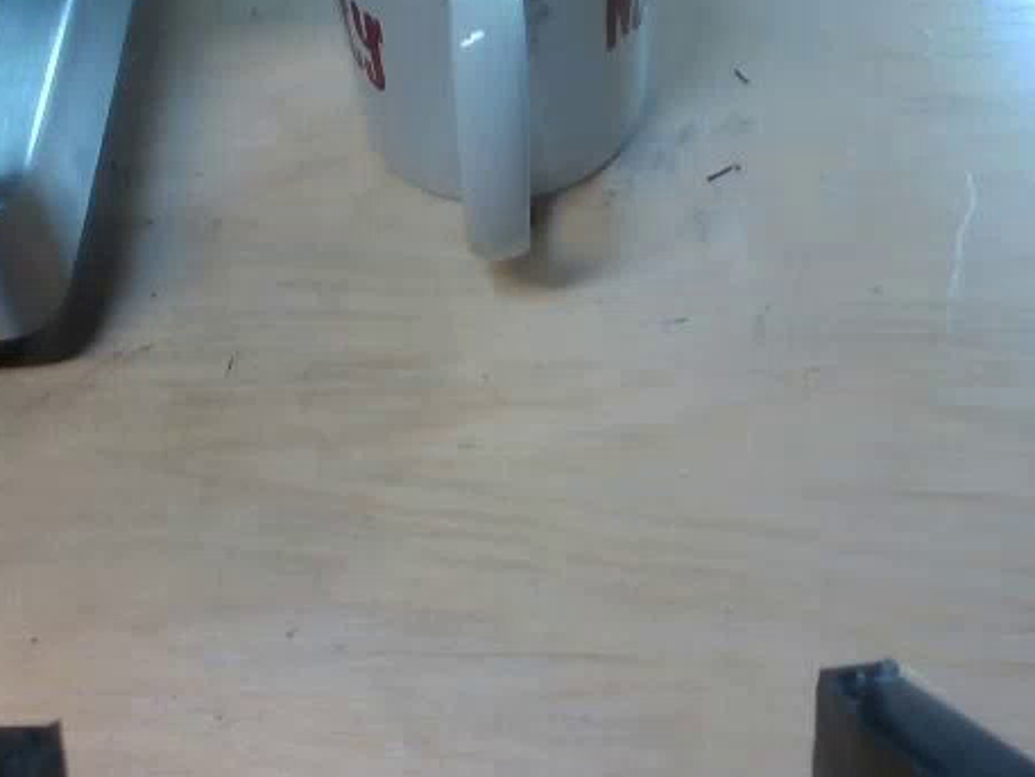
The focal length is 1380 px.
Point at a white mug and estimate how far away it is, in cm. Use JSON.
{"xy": [499, 53], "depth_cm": 29.8}
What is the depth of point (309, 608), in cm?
31.7
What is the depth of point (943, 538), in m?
0.305
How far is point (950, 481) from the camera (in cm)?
31.3
